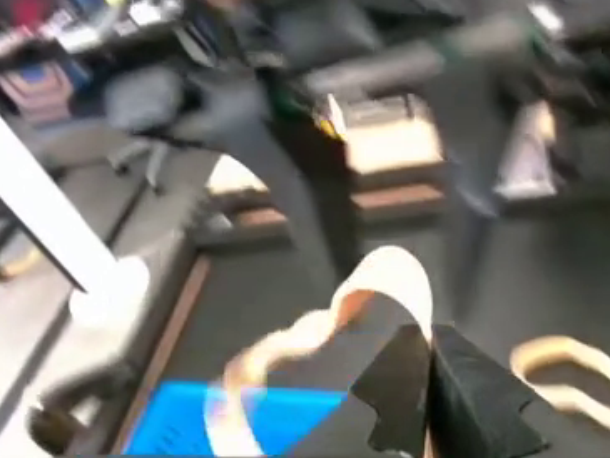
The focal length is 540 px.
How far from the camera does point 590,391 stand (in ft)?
0.957

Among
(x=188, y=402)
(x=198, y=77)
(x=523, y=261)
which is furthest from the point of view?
(x=523, y=261)

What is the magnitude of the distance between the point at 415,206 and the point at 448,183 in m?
0.308

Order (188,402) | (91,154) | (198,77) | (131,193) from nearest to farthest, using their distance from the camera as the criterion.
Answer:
(198,77) < (188,402) < (131,193) < (91,154)

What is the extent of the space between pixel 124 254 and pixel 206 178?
48.5 cm

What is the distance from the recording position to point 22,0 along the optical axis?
2.112 m

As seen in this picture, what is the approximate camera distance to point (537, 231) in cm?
39.9

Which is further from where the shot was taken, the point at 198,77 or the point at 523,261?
the point at 523,261

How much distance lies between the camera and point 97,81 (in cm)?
247.8

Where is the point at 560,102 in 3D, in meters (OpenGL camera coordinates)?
(0.188, 0.093, -0.379)

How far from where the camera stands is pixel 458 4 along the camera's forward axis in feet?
0.505

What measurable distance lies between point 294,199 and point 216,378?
10.43 inches

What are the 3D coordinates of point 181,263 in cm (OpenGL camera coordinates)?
(-11.1, -3.2, -51.4)

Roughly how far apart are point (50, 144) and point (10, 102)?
445 mm

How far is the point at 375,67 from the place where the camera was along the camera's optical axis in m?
0.168

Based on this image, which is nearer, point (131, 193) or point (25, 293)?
point (25, 293)

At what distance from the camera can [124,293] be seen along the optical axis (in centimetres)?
196.4

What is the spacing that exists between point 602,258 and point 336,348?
0.201 m

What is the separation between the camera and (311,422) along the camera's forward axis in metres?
0.304

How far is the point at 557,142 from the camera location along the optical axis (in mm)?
414

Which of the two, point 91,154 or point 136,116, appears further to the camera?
point 91,154

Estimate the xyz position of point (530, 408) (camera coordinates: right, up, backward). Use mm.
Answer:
(28, -23, -64)

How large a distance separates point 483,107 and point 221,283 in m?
0.377
